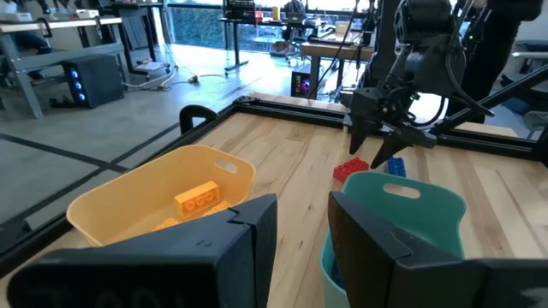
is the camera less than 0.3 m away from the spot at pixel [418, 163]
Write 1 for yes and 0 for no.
0
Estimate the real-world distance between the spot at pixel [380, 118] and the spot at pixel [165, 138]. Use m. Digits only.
2.28
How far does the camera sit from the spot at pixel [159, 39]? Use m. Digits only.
4.61
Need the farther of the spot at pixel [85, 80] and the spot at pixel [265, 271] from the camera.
spot at pixel [85, 80]
